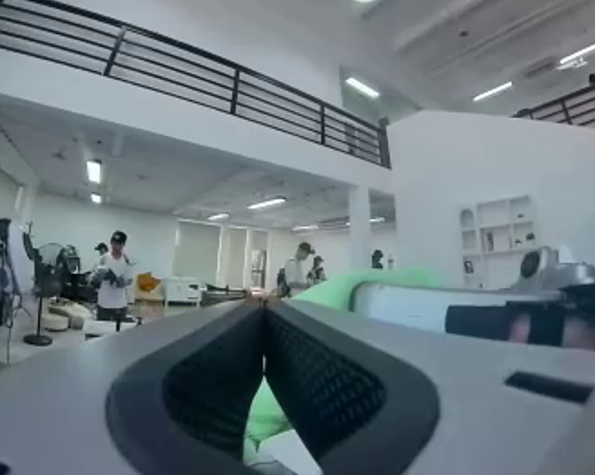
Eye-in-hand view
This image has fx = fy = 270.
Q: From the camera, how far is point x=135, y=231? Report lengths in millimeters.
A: The camera is separated from point x=135, y=231 by 6099 millimeters.
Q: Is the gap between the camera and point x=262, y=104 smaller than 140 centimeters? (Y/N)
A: N.
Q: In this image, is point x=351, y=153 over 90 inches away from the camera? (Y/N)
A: Y.
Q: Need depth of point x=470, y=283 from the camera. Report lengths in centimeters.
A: In camera coordinates, point x=470, y=283 has a depth of 336.1 centimeters.
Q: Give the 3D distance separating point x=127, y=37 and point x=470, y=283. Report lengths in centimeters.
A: distance from point x=127, y=37 to point x=470, y=283 is roughly 505.5 centimeters
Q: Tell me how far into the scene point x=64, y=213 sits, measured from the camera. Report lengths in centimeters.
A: From the viewpoint of this photo, point x=64, y=213 is 499.3 centimeters away.
